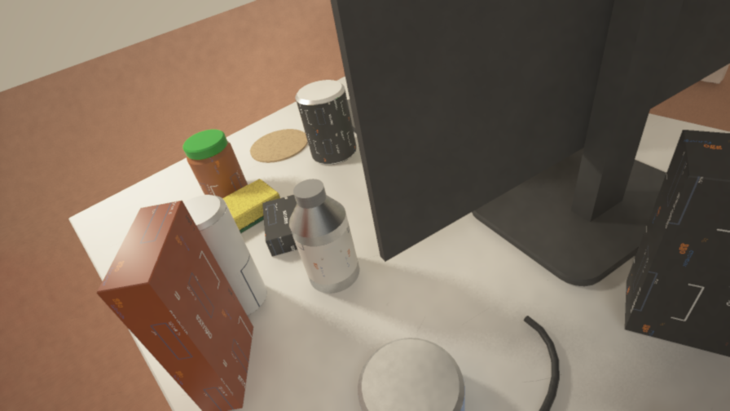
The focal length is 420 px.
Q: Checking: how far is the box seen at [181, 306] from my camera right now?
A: about 0.297 meters
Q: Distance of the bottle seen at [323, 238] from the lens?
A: about 0.405 meters
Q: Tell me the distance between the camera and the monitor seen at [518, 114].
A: about 0.348 meters
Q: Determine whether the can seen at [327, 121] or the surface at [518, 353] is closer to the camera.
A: the surface at [518, 353]
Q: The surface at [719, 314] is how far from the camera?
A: about 0.319 meters
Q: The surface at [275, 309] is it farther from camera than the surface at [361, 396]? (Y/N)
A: Y
